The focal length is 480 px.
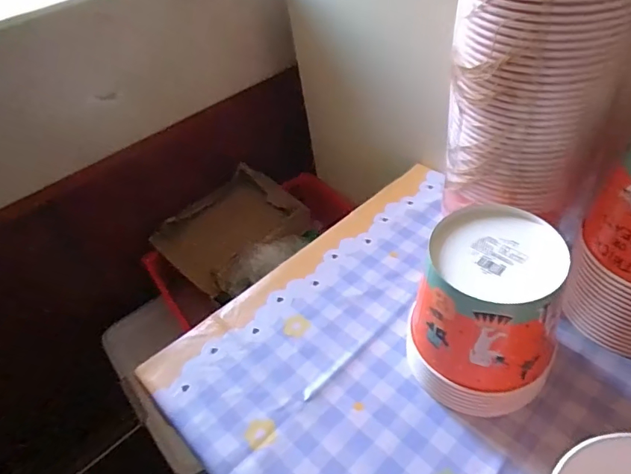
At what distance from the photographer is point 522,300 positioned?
0.413 metres

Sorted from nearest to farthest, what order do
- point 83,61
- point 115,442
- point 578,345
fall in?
point 578,345 < point 83,61 < point 115,442

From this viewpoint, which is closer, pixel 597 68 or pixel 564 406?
pixel 597 68

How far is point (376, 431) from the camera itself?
0.523m

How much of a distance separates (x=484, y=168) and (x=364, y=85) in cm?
70.6

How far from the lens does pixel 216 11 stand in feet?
3.348

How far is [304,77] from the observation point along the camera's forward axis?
3.602ft

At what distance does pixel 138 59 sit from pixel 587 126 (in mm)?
824

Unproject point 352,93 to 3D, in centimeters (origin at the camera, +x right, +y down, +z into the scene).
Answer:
(9.3, -35.3, 117.3)

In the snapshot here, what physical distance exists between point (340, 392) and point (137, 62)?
75.9 centimetres

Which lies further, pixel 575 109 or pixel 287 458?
pixel 287 458

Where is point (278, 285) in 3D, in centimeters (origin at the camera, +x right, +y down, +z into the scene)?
(-5.1, 7.0, 69.6)

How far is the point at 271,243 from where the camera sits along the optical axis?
1.020 metres

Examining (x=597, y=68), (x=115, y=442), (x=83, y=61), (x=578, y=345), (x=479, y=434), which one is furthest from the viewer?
(x=115, y=442)

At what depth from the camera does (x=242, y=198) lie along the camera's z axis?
3.903 ft

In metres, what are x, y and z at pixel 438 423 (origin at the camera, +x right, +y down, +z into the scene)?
(0.137, 0.207, 0.518)

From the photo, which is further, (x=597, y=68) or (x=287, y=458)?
(x=287, y=458)

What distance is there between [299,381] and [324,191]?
739 millimetres

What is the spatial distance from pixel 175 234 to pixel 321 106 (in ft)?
1.515

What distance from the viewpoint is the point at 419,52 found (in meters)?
1.154

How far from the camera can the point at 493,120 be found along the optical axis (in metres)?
0.486

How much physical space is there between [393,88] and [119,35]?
625 millimetres

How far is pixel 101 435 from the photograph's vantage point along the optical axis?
1.244 metres
